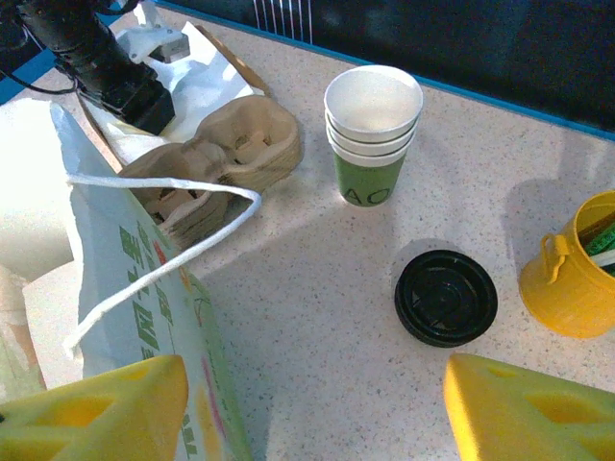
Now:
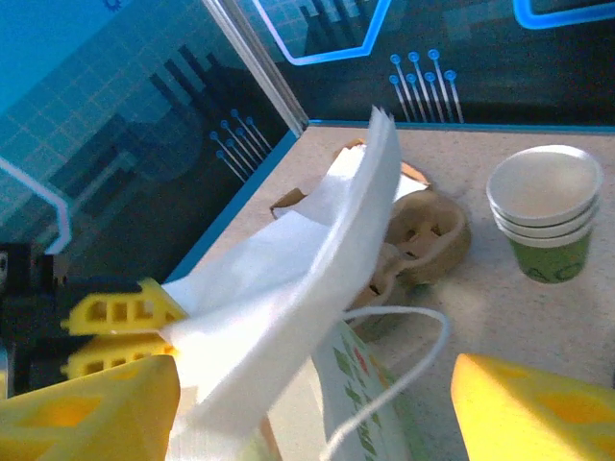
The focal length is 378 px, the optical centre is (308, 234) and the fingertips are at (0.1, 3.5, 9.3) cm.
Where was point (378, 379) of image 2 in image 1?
[180, 282]
